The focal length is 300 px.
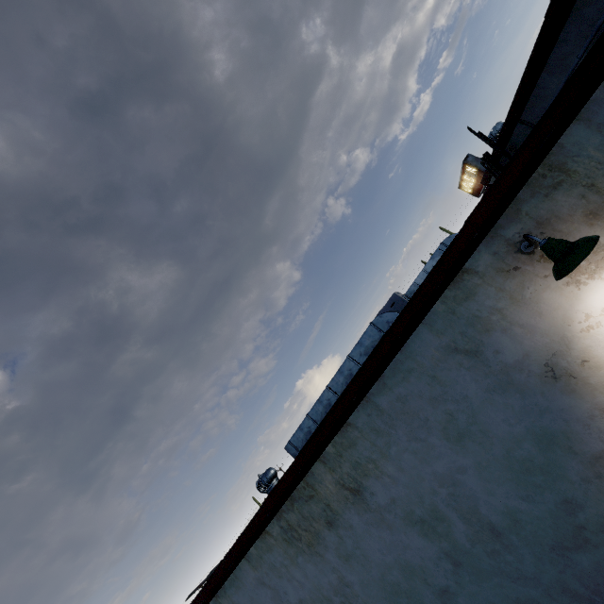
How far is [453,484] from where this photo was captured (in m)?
3.68

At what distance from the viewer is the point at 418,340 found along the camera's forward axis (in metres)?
3.74

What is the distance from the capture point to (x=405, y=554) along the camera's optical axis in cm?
399

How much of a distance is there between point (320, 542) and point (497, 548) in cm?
235

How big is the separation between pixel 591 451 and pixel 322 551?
3730 mm

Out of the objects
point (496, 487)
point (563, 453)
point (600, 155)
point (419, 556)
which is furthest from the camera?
point (419, 556)

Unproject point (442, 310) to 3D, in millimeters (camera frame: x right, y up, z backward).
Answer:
(1670, -96, -3600)

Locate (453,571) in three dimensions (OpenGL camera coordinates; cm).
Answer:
(188, -334, -375)

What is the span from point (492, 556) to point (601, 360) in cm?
258

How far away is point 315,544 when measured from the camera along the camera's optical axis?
4.55 meters

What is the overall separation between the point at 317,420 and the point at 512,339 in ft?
18.2

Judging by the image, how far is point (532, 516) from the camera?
336cm

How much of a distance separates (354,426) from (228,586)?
4076mm

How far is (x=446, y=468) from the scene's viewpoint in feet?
12.1

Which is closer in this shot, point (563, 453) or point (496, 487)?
point (563, 453)

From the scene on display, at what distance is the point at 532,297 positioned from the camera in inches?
127

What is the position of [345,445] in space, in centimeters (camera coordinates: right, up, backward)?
(62, -202, -423)

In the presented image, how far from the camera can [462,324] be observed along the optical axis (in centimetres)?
352

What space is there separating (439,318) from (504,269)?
856mm

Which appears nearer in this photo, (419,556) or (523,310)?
(523,310)

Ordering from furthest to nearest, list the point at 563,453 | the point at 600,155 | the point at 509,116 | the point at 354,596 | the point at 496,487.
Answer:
the point at 509,116
the point at 354,596
the point at 496,487
the point at 563,453
the point at 600,155

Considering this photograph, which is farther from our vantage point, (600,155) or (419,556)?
(419,556)

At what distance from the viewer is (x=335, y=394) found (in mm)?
7508
